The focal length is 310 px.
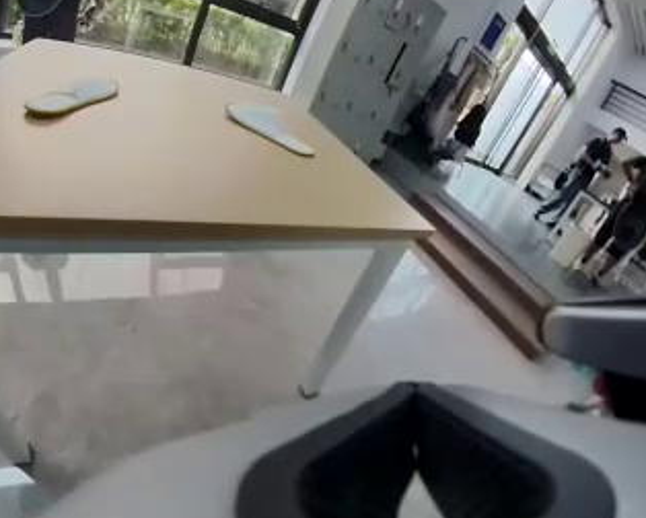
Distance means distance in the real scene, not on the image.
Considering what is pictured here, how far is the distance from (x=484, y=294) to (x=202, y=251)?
174.1 cm

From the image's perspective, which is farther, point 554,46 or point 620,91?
point 620,91

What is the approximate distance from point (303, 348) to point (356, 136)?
214.6 centimetres

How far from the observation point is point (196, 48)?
2.23m

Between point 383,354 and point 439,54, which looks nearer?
point 383,354

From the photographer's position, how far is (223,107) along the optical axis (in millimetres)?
761

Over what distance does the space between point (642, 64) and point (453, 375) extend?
796.7cm

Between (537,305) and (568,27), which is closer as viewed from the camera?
(537,305)

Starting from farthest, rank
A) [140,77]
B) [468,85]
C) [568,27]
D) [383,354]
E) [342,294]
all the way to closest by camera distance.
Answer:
[568,27] > [468,85] > [342,294] > [383,354] > [140,77]

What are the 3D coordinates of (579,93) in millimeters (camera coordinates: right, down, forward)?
(4935, -3303, 4238)

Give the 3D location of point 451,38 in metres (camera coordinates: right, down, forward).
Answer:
(1.272, -2.382, 2.619)

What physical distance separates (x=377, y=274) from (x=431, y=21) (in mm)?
2575

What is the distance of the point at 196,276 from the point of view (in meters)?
1.23

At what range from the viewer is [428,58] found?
2708 mm

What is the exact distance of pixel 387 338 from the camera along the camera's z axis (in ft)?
4.33

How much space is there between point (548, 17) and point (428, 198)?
3929 millimetres

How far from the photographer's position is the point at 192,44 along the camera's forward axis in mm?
2180

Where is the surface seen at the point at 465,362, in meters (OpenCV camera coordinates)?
(0.658, 0.512, 1.337)

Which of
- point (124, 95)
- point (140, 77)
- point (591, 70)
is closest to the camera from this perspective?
point (124, 95)

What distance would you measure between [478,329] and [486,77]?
2.88 metres

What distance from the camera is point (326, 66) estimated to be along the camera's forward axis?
2134mm

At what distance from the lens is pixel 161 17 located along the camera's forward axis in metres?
2.00

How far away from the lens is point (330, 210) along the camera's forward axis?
0.53m
